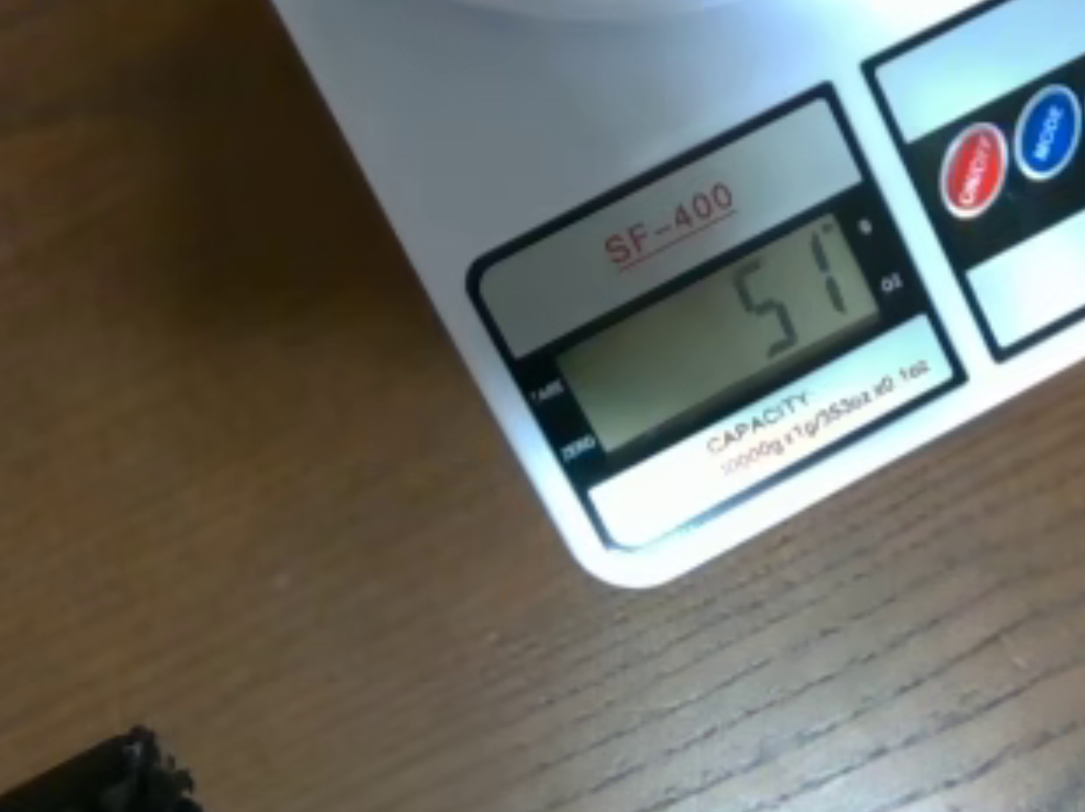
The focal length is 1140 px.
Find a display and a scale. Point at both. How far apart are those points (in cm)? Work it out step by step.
Display: at (754, 323), depth ≈ 18.9 cm
Scale: at (792, 194), depth ≈ 18.6 cm
Gap in the image plane ≈ 2.2 cm
Depth gap = 18.9 - 18.6 = 0.3 cm
Distance = √(gap in the image plane² + depth gap²) = √(2.2² + 0.3²) = 2.2 cm
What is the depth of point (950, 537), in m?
0.212
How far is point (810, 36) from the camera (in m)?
0.184
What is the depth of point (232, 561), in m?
0.197
